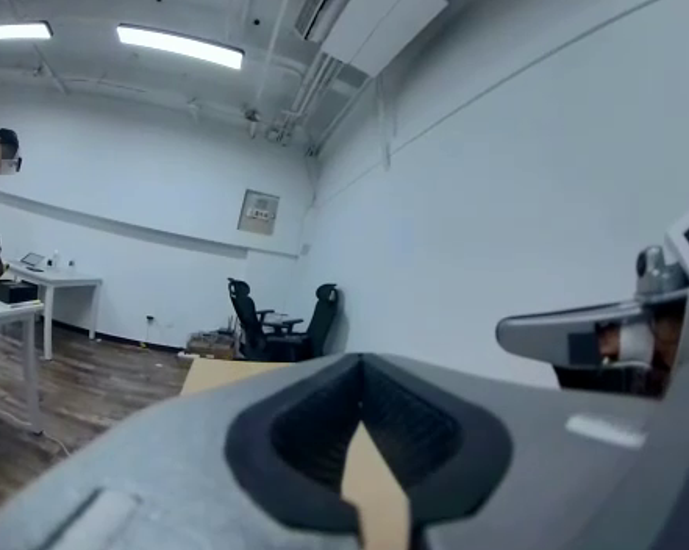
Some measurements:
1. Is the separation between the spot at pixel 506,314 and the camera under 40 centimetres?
No.
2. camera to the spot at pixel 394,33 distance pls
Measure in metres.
About 1.058 metres.
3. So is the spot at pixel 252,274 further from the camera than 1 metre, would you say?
Yes.
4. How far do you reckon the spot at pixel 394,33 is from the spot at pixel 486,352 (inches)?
About 75.5 inches.
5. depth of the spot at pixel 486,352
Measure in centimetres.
About 82.9 centimetres.
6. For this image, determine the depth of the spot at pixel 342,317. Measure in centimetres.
About 194.4 centimetres.
